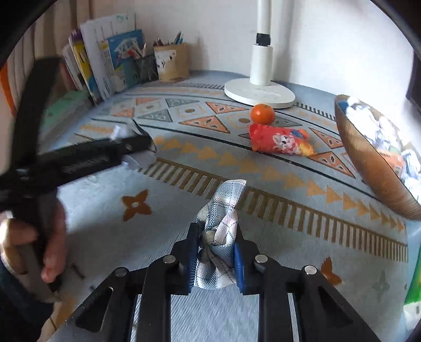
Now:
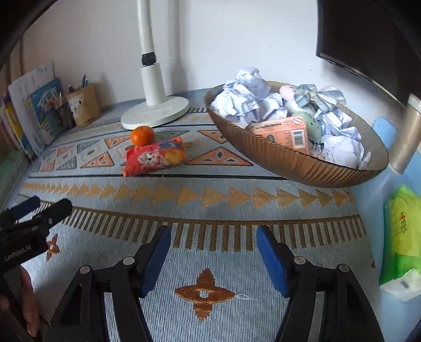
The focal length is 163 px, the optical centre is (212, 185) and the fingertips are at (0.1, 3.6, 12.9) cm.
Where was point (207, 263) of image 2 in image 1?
[329, 252]
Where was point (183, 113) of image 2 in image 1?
[291, 105]
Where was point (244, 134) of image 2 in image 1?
[378, 156]
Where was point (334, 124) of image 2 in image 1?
[414, 167]
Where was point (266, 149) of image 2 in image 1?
[387, 176]
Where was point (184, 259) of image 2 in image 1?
[314, 245]
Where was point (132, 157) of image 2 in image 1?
[261, 133]
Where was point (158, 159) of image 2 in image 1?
[292, 146]
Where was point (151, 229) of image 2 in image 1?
[286, 212]
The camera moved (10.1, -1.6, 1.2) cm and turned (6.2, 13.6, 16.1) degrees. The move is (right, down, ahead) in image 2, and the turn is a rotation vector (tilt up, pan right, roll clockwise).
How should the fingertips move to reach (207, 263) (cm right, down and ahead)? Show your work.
Match in image 1: (329, 252)
Lens distortion: too large to triangulate
Estimated depth ≈ 12.2 cm
Right of the camera ≈ -0.4 cm
Down from the camera ≈ 6.3 cm
From the fingertips = (right, down, depth) − fingertips = (-0.4, 6.3, 12.2) − (0.1, 3.6, 12.9) = (-0.5, 2.7, -0.7) cm
Is that point where the fingertips would close? no
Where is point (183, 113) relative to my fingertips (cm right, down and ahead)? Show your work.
Match in image 1: (291, 105)
Lens distortion: too large to triangulate
Estimated depth ≈ 29.9 cm
Right of the camera ≈ -5.7 cm
Down from the camera ≈ -14.4 cm
From the fingertips = (right, down, depth) − fingertips = (-5.7, -14.4, 29.9) − (0.1, 3.6, 12.9) = (-5.8, -18.0, 17.0) cm
Is that point where the fingertips would close? no
